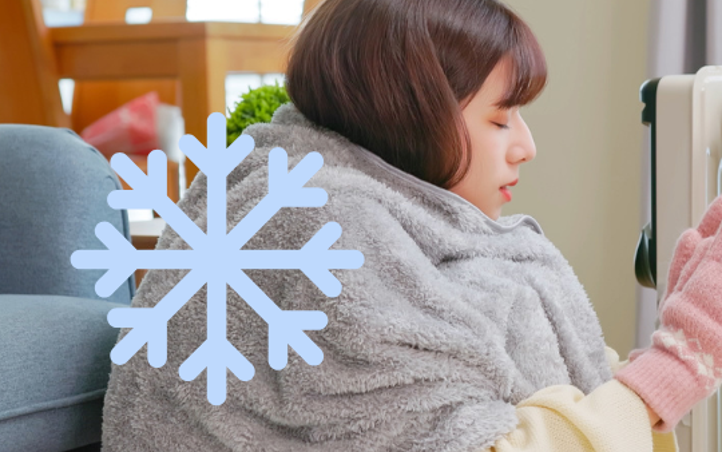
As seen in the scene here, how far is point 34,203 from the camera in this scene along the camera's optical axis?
1.57 m

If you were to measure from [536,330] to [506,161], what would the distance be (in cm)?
15

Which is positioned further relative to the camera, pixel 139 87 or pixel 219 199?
pixel 139 87

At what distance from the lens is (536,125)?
2.60 meters

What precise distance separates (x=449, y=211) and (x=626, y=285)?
4.72 feet

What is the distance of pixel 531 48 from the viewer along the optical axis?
1.12 meters

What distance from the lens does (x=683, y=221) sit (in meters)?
1.42

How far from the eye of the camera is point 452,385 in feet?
3.22

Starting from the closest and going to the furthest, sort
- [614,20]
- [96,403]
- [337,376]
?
[337,376], [96,403], [614,20]

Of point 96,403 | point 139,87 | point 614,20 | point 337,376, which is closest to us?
point 337,376

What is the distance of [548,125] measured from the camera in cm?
258

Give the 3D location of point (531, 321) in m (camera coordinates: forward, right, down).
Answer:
(1.10, 0.14, 0.08)

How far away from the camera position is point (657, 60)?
91.3 inches

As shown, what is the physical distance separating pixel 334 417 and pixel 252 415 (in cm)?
8

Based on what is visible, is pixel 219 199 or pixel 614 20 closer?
pixel 219 199

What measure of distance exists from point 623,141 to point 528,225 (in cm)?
135

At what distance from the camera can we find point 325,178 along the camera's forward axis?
40.9 inches

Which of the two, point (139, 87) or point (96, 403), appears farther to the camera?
point (139, 87)

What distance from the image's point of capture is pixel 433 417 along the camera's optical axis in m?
0.97

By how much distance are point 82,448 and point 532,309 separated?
1.66 feet

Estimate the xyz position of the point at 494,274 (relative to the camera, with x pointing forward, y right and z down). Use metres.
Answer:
(1.09, 0.11, 0.04)

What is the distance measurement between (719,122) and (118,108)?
176cm

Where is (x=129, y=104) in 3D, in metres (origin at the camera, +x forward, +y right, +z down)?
(2.81, -0.46, -0.24)
